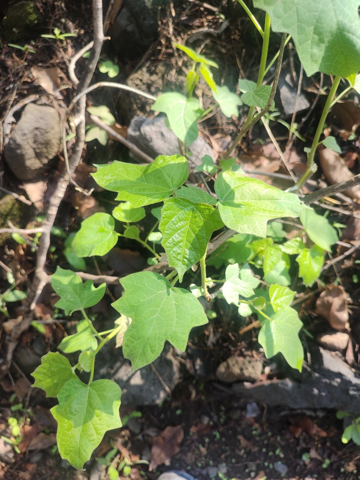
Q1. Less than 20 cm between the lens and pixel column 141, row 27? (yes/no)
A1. No.

